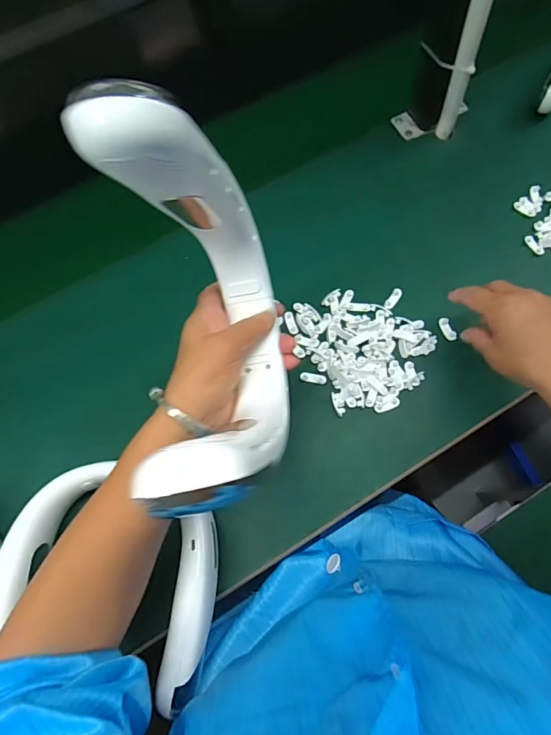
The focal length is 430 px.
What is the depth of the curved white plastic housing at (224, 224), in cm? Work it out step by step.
Edge pixels: (139, 81), (221, 508)
Physical size ≈ 25.8 cm
Apparent size = √((221 − 139)² + (508 − 81)²) = 435 px
Depth = focal length × physical size ÷ apparent size = 430 × 25.8 ÷ 435 = 25.5 cm
